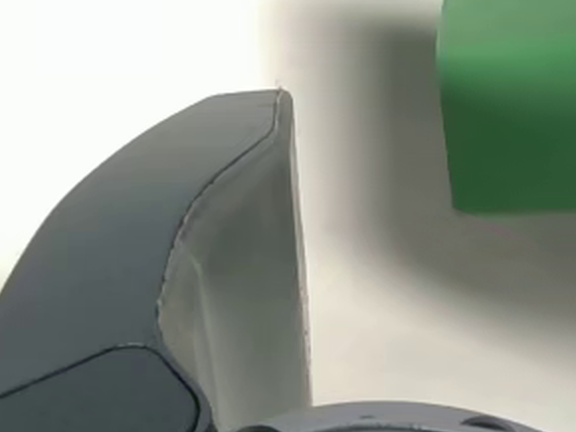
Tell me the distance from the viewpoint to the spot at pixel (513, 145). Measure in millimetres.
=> Roughly 156 mm from the viewpoint.
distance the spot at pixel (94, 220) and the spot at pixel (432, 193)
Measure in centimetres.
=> 13.7 cm
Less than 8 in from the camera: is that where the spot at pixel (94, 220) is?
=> Yes
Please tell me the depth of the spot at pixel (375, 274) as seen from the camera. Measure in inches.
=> Approximately 9.3 in.
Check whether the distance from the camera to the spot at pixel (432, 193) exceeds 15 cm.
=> Yes
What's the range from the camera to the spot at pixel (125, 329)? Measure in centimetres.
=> Around 7.9 cm.
